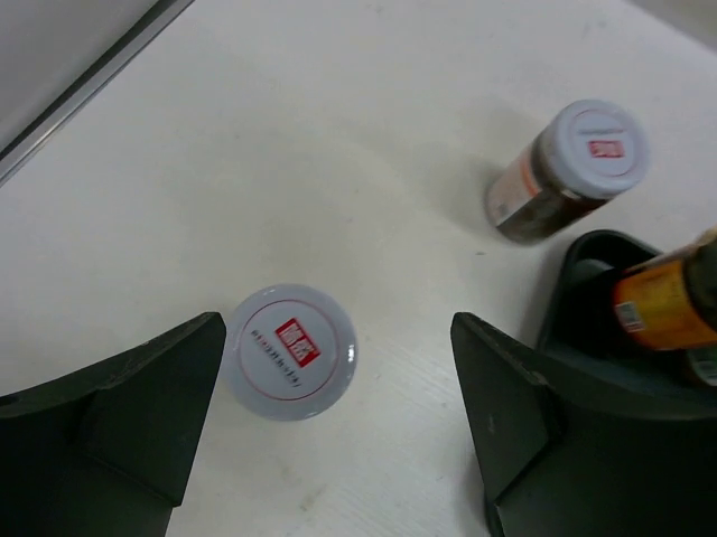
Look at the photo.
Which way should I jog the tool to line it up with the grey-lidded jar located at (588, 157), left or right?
Right
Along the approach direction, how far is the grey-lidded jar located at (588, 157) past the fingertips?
12.7cm
